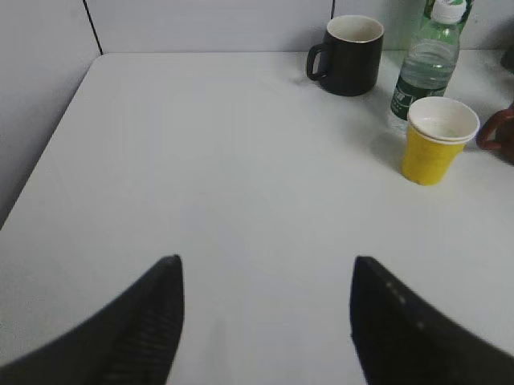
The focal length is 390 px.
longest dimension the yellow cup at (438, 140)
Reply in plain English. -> Looks like 3.8 in.
